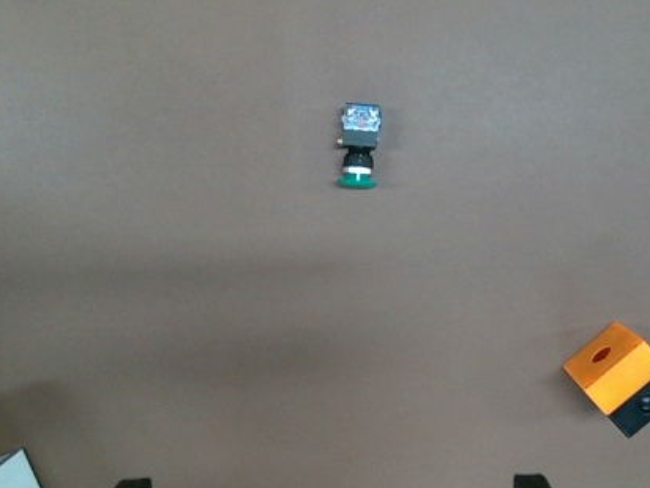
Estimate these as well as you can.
**Question:** What's the minimum gripper opening that fits around the orange block? Measure in cm. Number only.
**Answer:** 7.0

**Question:** What depth does the camera see the orange block at? Measure in cm. Number only.
**Answer:** 55.6

